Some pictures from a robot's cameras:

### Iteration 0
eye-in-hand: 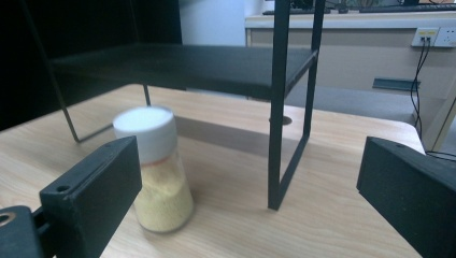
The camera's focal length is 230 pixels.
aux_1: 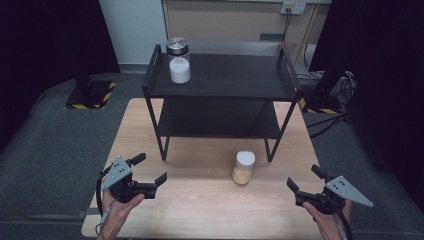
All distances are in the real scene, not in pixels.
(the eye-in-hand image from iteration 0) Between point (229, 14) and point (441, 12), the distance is 1.29 m.
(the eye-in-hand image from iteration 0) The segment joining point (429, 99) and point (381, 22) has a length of 0.59 m.

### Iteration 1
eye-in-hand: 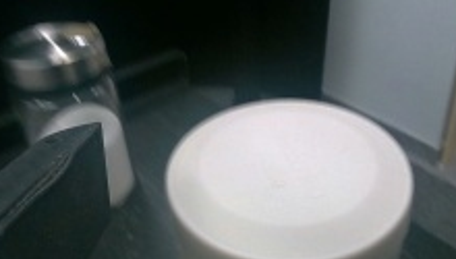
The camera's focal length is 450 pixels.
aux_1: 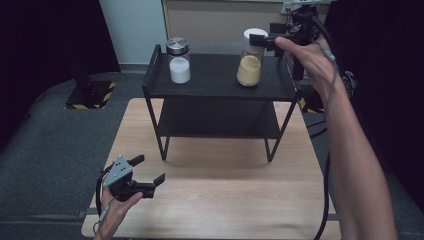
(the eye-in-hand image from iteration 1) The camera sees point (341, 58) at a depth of 2.06 m.
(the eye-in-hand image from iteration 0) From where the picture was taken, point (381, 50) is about 1.45 m away.
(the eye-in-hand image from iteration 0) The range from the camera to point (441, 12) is 1.27 m.
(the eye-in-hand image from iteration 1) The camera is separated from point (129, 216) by 0.55 m.
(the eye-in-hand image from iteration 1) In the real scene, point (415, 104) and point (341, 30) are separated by 0.47 m, point to point.
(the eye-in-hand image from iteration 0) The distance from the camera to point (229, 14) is 1.79 m.
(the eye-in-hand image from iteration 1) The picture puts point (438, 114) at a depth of 1.75 m.
